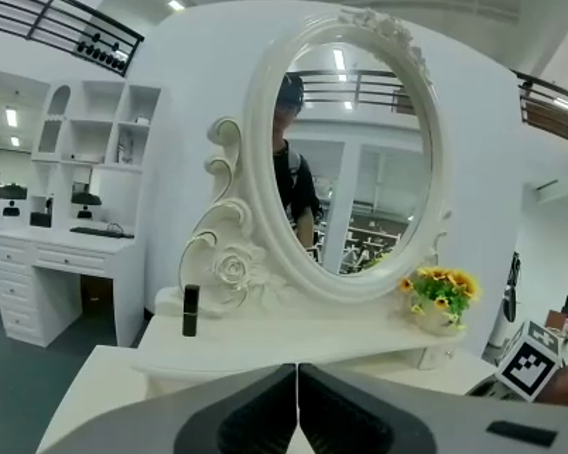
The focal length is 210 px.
In the depth comparison of the point at (218, 405) and the point at (279, 341), the closer one is the point at (218, 405).
Ranking the point at (146, 361) and the small dark tube at pixel (190, 309) by depth, the farther comes out as the small dark tube at pixel (190, 309).
A straight line from the small dark tube at pixel (190, 309) to the point at (471, 369) would be 28.0 inches long.
Going straight from the point at (393, 364) to the point at (369, 101) covers 127.2 inches.
The estimated distance from the point at (218, 405) to the point at (279, 341) is 10.8 inches.
